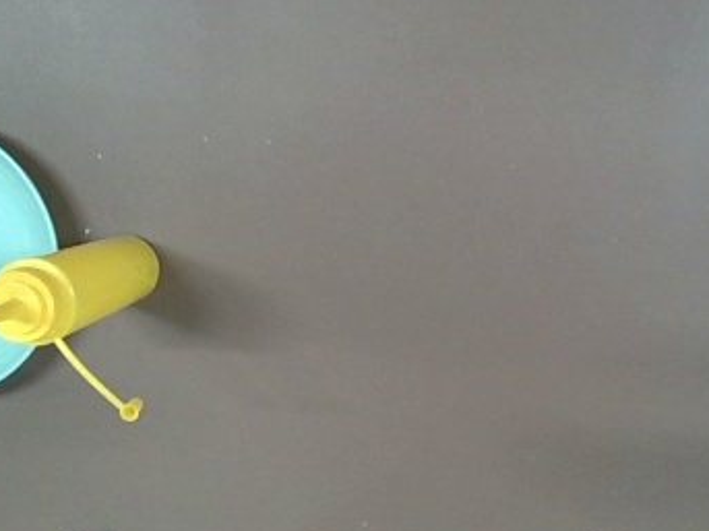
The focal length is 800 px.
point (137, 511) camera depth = 594mm
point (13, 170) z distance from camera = 544mm
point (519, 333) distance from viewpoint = 545mm
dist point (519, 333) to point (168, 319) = 244mm
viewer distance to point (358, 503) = 575mm
